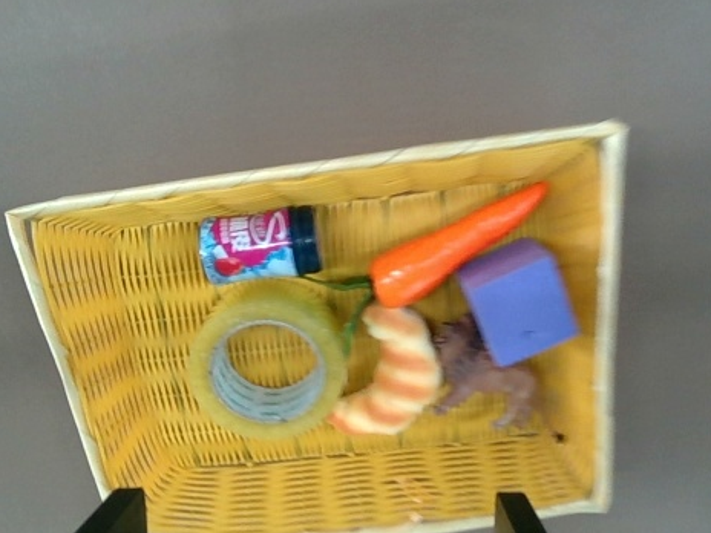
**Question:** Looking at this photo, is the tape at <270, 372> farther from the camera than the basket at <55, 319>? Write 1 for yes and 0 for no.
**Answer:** 1

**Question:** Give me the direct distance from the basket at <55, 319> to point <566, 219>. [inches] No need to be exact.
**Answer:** Around 14 inches, point to point.

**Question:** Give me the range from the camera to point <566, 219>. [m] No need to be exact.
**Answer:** I'd estimate 0.42 meters.

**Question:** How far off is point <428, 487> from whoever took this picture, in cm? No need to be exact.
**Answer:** Roughly 47 centimeters from the viewpoint.

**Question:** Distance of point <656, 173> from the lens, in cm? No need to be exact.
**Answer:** Somewhere near 43 centimeters.

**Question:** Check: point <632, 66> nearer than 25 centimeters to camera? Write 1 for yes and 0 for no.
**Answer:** 0

